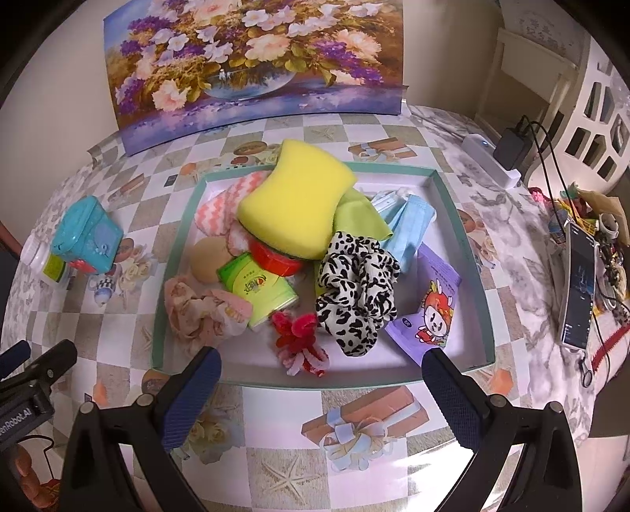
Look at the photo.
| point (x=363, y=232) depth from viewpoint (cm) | 20.4 |
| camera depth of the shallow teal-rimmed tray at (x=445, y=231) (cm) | 23.9 |
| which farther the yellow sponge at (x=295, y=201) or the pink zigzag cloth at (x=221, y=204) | pink zigzag cloth |
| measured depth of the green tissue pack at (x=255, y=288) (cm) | 19.2 |
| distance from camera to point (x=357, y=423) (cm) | 16.8 |
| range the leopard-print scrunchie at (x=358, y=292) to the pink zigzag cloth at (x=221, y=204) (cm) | 19.0 |
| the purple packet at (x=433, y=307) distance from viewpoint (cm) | 16.9 |
